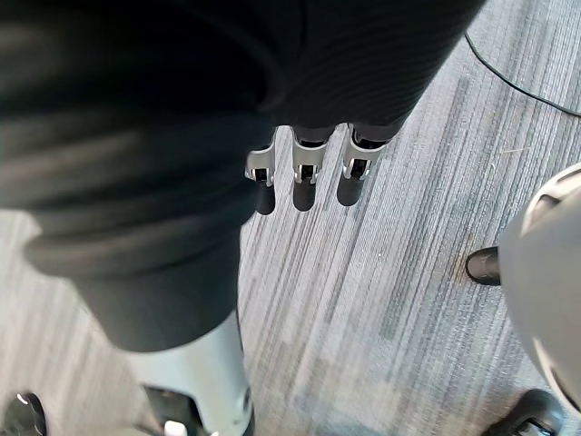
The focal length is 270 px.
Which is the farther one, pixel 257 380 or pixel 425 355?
pixel 257 380

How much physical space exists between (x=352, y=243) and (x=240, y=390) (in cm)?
49.1

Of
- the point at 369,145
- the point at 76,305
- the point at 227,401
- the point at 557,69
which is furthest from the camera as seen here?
the point at 76,305

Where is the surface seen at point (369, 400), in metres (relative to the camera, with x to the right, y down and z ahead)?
(0.160, 0.322, 0.513)

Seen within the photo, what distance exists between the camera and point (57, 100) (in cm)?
4.0

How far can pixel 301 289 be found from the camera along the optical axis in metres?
0.584

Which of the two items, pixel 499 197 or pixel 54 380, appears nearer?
pixel 499 197

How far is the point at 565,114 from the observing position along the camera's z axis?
437 millimetres

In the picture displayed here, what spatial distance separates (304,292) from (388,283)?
0.170 meters

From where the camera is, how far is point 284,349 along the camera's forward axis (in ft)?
1.924

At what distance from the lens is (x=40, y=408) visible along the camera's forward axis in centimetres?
97.4

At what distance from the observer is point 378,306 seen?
0.522m

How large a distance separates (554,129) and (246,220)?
0.610 metres

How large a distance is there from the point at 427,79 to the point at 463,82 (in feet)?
1.836

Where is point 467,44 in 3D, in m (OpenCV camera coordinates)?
(0.339, -0.341, 0.500)

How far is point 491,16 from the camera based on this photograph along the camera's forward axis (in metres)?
0.489

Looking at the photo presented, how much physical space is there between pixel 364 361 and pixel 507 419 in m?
0.229

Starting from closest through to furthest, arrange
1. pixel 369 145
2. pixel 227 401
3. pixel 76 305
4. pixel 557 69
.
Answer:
pixel 227 401 → pixel 369 145 → pixel 557 69 → pixel 76 305

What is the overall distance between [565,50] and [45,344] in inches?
64.05

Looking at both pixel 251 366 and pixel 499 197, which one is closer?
pixel 499 197

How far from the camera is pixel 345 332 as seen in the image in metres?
0.540

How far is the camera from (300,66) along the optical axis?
6.2 centimetres

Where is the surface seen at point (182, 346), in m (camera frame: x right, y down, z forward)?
(-0.025, 0.029, 0.067)
